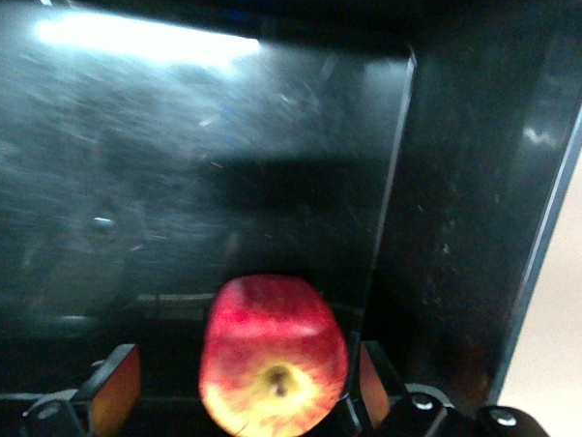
The Euclidean distance from the gripper fingertips to the apple at (273, 355) is thirteen millimetres.
